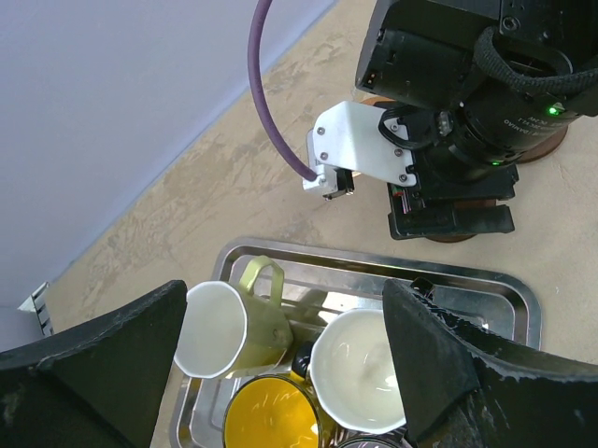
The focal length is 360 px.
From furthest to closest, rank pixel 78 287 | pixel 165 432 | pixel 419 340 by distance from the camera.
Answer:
pixel 78 287
pixel 165 432
pixel 419 340

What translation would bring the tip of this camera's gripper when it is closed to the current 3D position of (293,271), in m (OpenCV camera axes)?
(-0.003, 0.026, 0.276)

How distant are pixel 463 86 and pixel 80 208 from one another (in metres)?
0.557

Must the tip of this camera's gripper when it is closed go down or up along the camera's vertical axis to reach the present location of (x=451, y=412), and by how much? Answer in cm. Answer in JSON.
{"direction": "down", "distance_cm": 1.7}

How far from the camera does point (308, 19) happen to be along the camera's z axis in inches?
21.50

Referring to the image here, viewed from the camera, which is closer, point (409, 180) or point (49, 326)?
point (409, 180)

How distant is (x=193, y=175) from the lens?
0.534 metres

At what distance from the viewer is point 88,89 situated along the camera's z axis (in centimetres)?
44.3

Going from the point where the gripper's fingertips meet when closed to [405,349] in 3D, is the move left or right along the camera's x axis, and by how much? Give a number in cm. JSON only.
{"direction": "right", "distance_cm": 4.1}

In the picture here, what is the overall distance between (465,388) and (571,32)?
0.524ft

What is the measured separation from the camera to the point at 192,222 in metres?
0.506

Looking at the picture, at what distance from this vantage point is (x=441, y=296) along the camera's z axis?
357 millimetres

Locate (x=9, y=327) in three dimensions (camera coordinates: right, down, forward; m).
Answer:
(-0.455, 0.155, 0.556)

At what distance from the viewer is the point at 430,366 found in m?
0.095

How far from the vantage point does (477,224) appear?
0.286 meters

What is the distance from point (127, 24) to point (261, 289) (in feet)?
1.146

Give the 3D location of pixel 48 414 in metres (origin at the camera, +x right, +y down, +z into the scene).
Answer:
(-0.047, 0.035, 0.066)

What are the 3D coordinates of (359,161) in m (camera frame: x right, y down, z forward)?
(0.038, -0.045, 0.250)

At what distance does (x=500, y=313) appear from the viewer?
0.333 metres

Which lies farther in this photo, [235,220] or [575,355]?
[235,220]

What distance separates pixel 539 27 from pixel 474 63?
0.027 m

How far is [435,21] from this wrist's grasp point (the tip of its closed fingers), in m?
0.131

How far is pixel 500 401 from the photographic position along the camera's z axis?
6.2 cm

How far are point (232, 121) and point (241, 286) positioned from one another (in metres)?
0.300

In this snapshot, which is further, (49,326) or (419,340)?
(49,326)

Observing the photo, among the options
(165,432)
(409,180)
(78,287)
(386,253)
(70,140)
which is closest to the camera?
(409,180)

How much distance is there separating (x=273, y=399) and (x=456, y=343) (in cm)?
26.8
